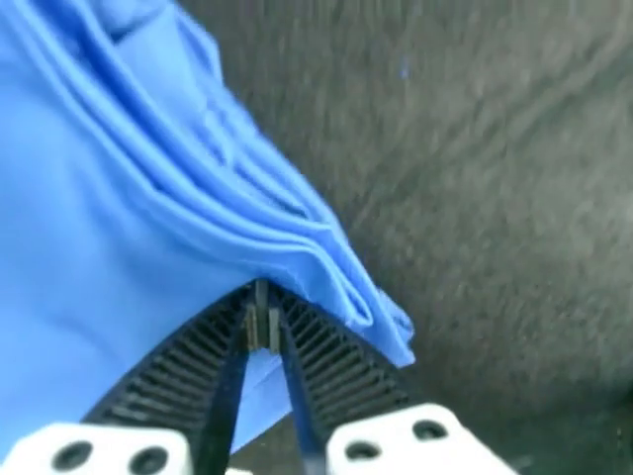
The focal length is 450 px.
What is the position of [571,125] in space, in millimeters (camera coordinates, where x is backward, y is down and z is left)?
(-118, -29, -67)

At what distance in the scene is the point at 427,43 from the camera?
0.12 m

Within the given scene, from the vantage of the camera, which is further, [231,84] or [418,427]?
[231,84]

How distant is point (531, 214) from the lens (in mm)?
124

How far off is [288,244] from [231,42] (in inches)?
2.18

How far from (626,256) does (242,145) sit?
110mm

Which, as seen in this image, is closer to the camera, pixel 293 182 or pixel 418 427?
pixel 418 427

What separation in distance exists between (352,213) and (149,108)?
59 millimetres

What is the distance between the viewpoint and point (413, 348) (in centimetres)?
13.5

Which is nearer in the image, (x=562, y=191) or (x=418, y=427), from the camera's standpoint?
(x=418, y=427)

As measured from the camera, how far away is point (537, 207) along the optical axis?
12.3 cm

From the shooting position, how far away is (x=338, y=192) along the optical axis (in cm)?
12.5

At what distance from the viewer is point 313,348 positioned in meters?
0.10

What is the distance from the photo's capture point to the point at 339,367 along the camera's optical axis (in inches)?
3.72

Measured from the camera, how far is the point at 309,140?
122 mm

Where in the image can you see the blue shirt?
(148, 199)

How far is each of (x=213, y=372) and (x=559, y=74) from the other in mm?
112

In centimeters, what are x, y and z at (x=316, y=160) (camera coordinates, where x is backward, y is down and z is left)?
(-12.3, -2.1, 0.0)
